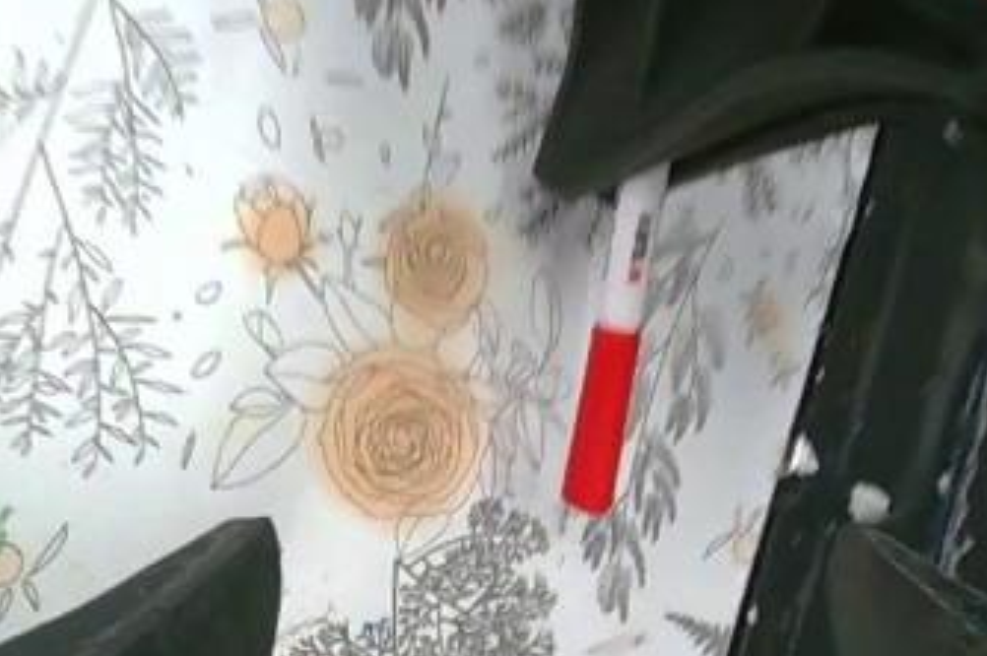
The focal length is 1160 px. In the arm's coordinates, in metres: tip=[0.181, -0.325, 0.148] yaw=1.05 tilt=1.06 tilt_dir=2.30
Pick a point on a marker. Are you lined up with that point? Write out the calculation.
Marker: at (592, 480)
Going straight down, the gripper lands at: (285, 537)
Gap right in the picture ≈ 0.058 m
Gap up in the picture ≈ 0.014 m
Picture right, in the arm's axes = (cos(yaw), sin(yaw)) = (cos(1.05), sin(1.05)) = (0.498, 0.867)
Picture up, in the arm's axes = (-sin(yaw), cos(yaw)) = (-0.867, 0.498)
Move = gap right × picture right + gap up × picture up = 0.058 × (0.498, 0.867) + 0.014 × (-0.867, 0.498) = (0.017, 0.057) m
Target = tip + move = (0.181, -0.325) + (0.017, 0.057) = (0.198, -0.268) m
Length of the move = √(0.017² + 0.057²) = 0.059 m
Lined up (within 0.02 m)? 0.059 ≥ 0.02, so no
